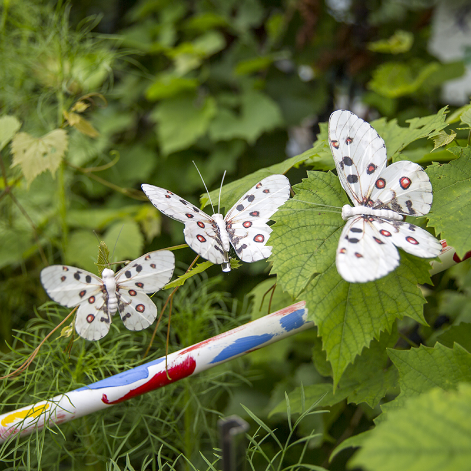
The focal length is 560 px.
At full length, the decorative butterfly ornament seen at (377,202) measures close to 3.0 inches.
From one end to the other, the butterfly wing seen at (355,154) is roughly 1.8 inches.
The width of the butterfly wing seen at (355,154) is 1.0 inches.
